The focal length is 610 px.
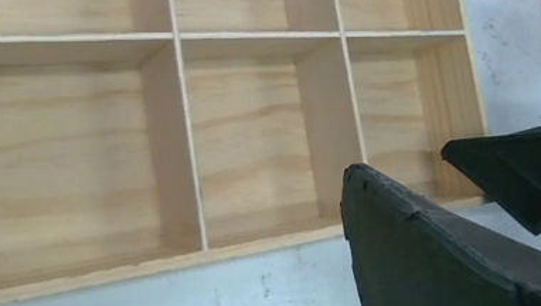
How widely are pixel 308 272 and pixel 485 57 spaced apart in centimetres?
24.3

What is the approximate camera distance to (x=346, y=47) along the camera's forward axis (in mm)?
366

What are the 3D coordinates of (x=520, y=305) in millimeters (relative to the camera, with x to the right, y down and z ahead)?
(28, 17, 76)

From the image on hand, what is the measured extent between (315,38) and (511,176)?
0.153m

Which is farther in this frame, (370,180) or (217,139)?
(217,139)

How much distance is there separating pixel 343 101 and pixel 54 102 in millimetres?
167

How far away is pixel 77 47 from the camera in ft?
0.964

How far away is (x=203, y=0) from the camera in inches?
14.46

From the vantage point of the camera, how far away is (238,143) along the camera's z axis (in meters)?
0.377

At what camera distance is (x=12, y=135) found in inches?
11.77

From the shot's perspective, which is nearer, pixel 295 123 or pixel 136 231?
pixel 136 231

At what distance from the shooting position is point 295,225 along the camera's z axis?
0.392 metres

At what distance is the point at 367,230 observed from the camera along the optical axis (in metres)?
0.135

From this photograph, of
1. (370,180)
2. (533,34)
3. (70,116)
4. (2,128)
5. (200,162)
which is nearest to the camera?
(370,180)

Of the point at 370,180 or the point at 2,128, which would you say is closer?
the point at 370,180

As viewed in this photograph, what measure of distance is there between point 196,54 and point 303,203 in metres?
0.119

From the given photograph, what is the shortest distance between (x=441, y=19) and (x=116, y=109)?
0.234 meters

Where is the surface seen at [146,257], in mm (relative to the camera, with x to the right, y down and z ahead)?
(-67, 56, 330)

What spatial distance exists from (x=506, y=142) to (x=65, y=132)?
0.269 metres

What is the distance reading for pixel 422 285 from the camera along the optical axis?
10.5cm

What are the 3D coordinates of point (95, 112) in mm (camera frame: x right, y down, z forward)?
(-95, -22, 325)

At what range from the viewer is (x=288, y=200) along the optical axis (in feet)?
1.285

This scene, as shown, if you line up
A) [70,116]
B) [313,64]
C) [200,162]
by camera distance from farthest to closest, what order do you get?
1. [313,64]
2. [200,162]
3. [70,116]
